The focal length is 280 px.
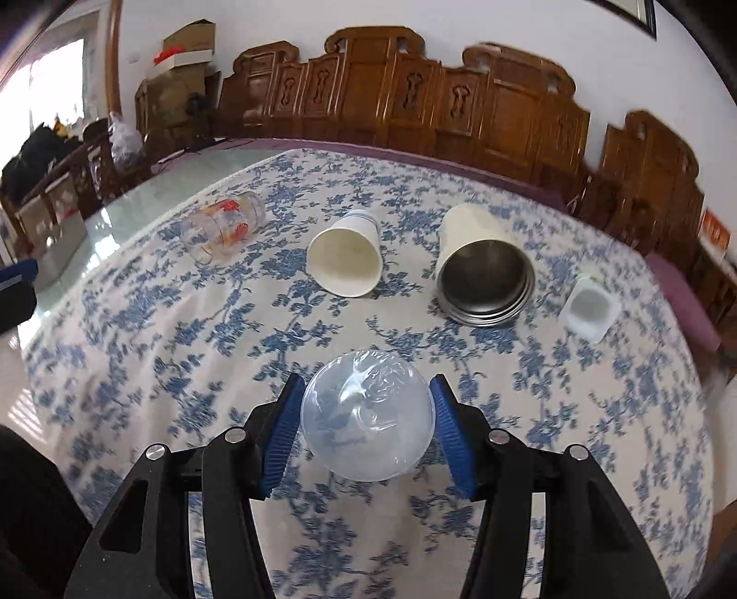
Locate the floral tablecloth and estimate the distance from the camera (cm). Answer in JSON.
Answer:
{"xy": [137, 322], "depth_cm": 23.0}

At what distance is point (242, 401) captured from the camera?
0.191 meters

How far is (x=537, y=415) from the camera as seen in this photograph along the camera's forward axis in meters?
0.192

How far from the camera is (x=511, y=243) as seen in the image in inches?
7.93

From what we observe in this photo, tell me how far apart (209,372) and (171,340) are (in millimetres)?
61

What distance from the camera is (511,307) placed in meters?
0.246

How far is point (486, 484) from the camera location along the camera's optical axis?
0.200ft

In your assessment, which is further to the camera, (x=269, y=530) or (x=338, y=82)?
(x=338, y=82)

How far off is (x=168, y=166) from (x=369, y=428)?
1570mm

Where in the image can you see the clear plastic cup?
[367, 416]

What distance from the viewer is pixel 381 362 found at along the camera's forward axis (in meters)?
0.119

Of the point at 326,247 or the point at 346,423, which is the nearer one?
the point at 346,423

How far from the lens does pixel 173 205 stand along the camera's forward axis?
44.0 cm

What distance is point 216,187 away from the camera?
48.5cm

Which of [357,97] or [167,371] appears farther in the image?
[357,97]

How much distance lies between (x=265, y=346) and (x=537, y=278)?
0.333 metres

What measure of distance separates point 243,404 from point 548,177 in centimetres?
132.0

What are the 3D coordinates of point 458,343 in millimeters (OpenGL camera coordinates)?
(82, -29, -244)

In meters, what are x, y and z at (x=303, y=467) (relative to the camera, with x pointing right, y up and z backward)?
(-0.041, -0.102, -0.161)
